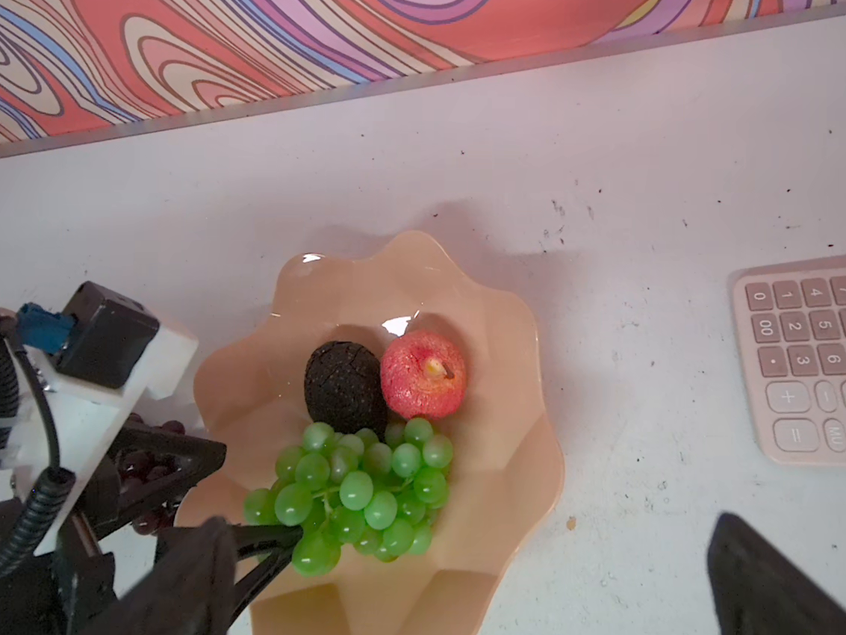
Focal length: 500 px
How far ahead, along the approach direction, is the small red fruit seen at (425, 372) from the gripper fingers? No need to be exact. 21 centimetres
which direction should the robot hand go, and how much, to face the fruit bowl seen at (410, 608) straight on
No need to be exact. Left 4 centimetres and down 22 centimetres
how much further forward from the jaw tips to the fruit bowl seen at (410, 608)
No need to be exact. 12 centimetres
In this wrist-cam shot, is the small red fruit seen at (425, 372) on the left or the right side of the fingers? Left
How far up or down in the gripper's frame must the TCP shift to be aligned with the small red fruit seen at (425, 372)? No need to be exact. Down 13 centimetres
